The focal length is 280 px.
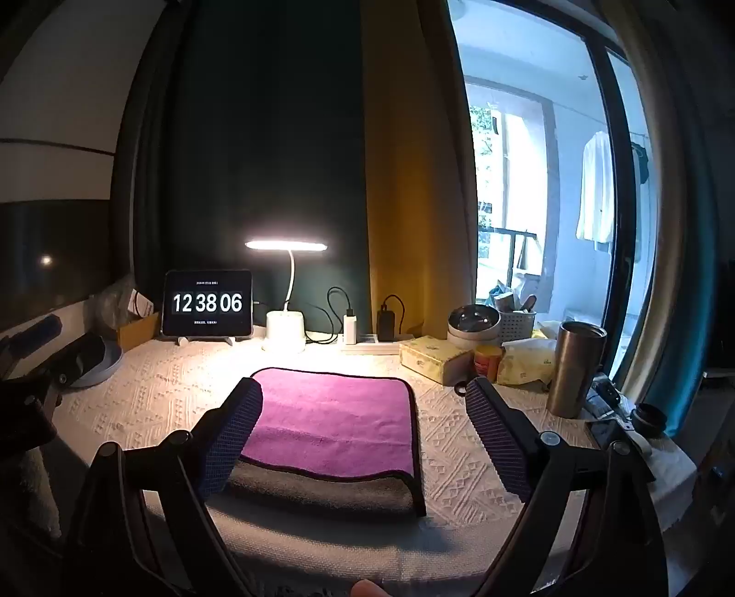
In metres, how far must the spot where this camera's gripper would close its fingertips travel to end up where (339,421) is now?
0.303

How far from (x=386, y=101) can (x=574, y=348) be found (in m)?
0.659

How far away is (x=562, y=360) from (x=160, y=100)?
1.150 metres

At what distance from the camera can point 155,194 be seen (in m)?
0.614

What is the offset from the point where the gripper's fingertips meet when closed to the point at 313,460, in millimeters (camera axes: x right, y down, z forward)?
(-64, 163, 179)

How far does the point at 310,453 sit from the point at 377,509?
0.128 meters

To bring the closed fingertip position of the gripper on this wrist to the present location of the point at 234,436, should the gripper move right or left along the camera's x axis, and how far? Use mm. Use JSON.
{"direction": "left", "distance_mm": 45}

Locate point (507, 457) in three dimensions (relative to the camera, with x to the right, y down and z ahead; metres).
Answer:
(0.046, 0.051, 0.072)

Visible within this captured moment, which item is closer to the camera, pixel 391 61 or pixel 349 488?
pixel 349 488

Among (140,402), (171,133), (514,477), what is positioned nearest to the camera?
(514,477)

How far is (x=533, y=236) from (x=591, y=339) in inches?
88.20

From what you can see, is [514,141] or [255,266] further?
[514,141]

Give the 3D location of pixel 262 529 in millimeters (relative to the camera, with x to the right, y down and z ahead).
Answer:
(-101, 229, 199)

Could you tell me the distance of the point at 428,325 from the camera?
2.302ft

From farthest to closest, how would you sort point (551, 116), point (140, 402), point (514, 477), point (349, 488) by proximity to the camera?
1. point (551, 116)
2. point (140, 402)
3. point (349, 488)
4. point (514, 477)

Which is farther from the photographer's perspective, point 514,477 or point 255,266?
point 255,266

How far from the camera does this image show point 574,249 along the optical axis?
1944mm

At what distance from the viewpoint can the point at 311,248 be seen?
1.777 feet

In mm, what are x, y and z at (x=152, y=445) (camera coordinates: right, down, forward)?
(-292, 201, 270)

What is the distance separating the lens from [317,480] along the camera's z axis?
270mm

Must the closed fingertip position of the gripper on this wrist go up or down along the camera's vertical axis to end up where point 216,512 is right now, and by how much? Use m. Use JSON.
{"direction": "down", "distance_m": 0.189}

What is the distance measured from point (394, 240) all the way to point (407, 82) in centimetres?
40.6

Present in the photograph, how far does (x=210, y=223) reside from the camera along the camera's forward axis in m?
0.670

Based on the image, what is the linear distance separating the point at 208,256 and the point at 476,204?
0.706m

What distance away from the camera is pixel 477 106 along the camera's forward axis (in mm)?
1934

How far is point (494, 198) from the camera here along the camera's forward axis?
2228mm

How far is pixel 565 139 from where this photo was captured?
1672 mm
